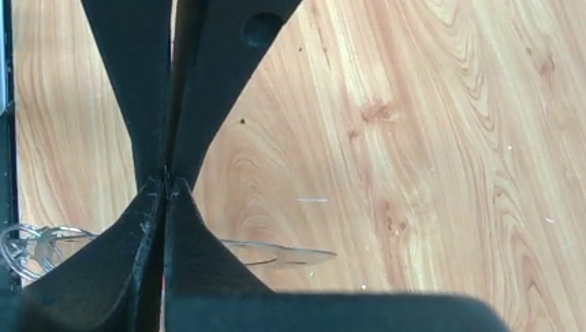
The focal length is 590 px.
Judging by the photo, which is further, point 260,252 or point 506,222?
point 506,222

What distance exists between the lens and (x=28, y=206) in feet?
1.24

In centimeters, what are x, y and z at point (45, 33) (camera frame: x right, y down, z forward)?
(-18.8, -10.1, 41.8)

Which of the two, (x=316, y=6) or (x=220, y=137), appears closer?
(x=220, y=137)

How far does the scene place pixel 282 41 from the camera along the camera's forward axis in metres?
0.48

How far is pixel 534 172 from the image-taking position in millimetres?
527

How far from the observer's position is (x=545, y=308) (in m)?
0.49

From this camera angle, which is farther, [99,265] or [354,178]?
[354,178]

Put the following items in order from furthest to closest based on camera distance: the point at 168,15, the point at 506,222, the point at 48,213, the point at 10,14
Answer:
the point at 506,222, the point at 10,14, the point at 48,213, the point at 168,15

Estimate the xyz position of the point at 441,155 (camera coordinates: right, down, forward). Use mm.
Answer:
(117, -10, 503)

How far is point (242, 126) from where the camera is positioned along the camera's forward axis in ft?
1.48

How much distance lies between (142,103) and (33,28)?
0.34 metres

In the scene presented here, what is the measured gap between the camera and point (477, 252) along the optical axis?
1.597 feet

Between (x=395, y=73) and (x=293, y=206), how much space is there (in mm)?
154

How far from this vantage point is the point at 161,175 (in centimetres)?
14.7

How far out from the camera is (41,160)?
39.1 cm

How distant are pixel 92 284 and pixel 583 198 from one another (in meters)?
0.53

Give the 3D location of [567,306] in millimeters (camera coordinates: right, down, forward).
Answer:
(204, 105, 498)

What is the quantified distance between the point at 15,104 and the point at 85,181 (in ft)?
0.25

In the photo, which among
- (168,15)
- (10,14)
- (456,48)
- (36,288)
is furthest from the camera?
(456,48)

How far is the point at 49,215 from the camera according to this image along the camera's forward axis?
1.256ft

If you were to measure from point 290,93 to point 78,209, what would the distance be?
0.617 ft

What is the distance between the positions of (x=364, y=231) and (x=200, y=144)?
33.0cm
